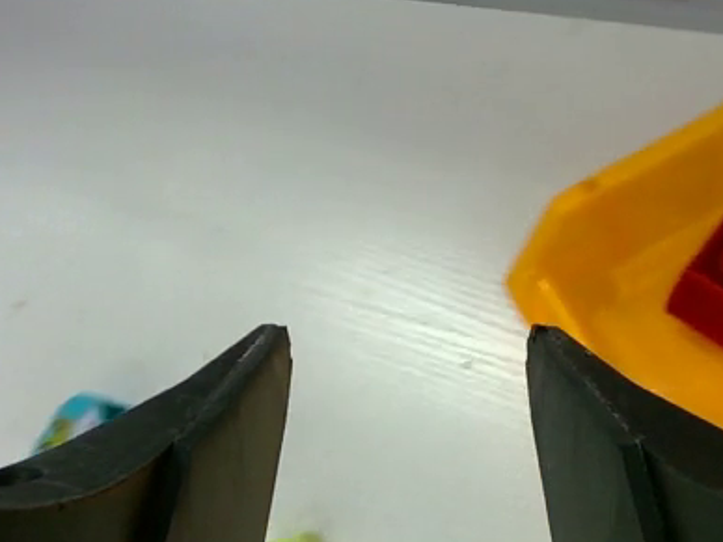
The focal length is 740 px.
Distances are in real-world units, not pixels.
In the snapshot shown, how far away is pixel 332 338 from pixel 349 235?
0.203 feet

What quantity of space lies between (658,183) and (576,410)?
229mm

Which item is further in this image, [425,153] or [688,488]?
[425,153]

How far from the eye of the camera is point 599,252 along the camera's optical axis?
1.105 ft

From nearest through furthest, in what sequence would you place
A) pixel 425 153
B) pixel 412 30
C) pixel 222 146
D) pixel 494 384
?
pixel 494 384 → pixel 425 153 → pixel 412 30 → pixel 222 146

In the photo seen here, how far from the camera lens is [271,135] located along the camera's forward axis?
19.22 inches

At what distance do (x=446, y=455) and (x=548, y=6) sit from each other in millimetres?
280

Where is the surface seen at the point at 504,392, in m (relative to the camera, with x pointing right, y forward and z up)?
(0.071, 0.364, -0.060)

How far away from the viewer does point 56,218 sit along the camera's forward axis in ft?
1.790

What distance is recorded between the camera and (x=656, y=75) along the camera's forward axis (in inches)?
15.25

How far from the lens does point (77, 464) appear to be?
82 millimetres

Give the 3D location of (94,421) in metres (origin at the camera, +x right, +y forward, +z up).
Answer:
(-0.150, 0.425, -0.084)

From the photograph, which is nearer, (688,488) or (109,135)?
(688,488)

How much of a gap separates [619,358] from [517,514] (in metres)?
0.088

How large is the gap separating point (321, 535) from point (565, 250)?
18.9 cm

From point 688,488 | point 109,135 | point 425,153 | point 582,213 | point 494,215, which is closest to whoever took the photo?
point 688,488

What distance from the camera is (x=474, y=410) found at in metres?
0.368

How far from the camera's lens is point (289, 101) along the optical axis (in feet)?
1.617

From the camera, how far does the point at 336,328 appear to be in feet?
1.368

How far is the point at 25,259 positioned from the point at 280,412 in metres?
0.459

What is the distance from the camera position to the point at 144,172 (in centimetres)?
52.6

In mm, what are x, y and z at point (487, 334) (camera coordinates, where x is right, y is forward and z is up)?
(65, 378, -32)

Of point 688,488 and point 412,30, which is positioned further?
point 412,30
